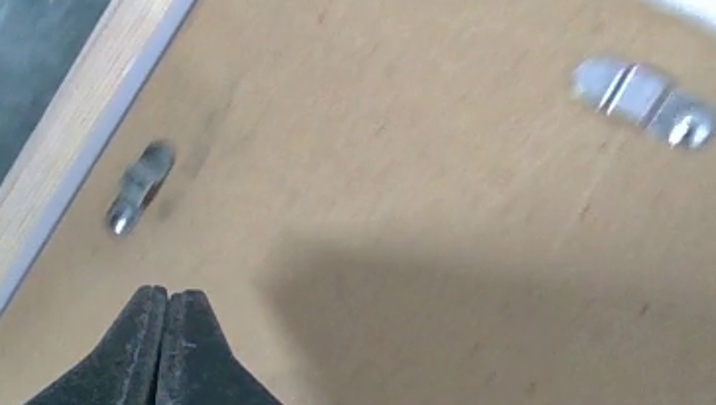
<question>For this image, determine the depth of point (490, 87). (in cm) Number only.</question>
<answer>15.9</answer>
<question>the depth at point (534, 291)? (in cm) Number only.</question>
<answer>15.4</answer>
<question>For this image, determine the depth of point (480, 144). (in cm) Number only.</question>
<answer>15.8</answer>
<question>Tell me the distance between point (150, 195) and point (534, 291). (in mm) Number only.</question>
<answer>80</answer>
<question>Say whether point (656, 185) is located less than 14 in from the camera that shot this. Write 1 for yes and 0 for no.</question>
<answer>1</answer>
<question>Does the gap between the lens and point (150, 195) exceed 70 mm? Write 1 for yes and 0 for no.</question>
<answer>1</answer>
